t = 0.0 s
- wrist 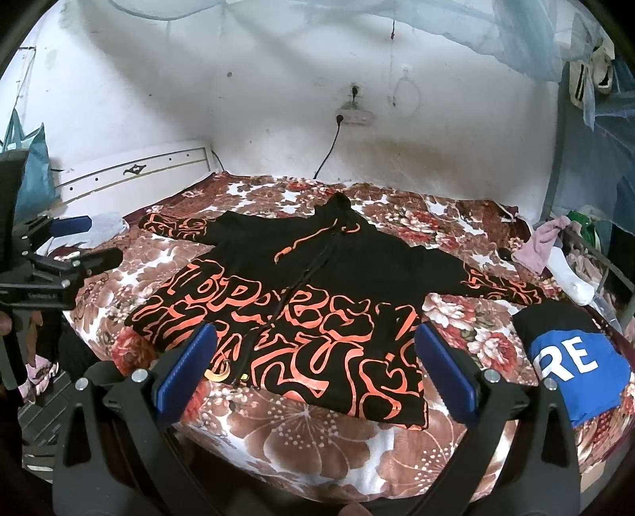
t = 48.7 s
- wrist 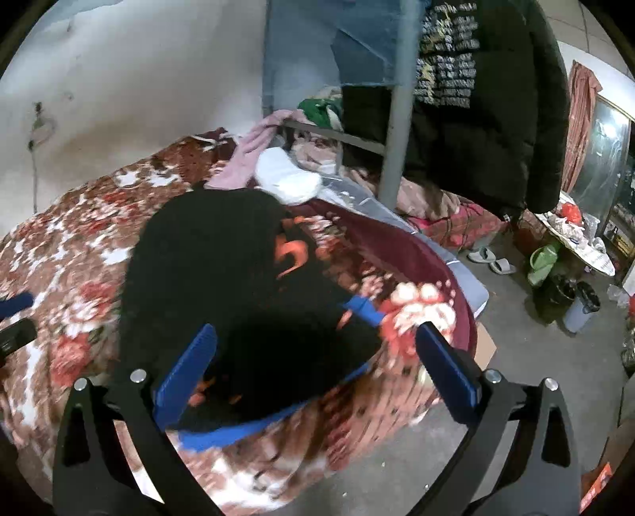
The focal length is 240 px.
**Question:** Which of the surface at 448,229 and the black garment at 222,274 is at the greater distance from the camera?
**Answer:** surface at 448,229

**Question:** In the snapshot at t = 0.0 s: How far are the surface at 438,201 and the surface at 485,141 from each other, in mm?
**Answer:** 437

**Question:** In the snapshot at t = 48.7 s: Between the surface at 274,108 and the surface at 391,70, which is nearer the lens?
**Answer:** surface at 391,70

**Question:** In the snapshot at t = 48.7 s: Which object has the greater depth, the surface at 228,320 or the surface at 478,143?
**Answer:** surface at 478,143

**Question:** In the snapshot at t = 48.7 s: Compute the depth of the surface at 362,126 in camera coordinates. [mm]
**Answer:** 677

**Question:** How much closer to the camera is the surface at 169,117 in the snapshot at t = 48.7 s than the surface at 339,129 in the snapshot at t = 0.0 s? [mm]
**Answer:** 285

